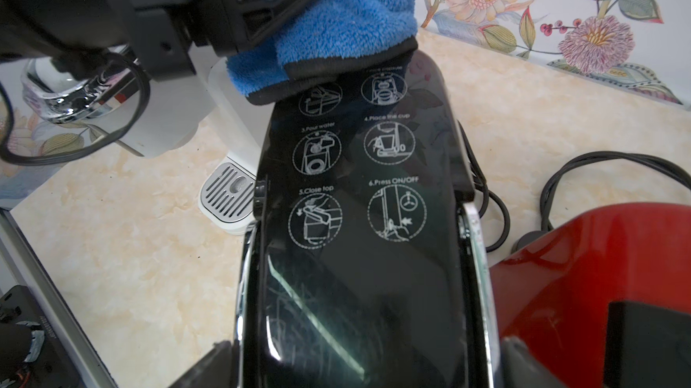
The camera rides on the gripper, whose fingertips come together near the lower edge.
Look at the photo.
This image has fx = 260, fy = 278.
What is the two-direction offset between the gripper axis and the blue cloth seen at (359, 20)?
0.2 inches left, then 4.2 inches up
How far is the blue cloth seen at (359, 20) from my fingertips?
5.4 inches
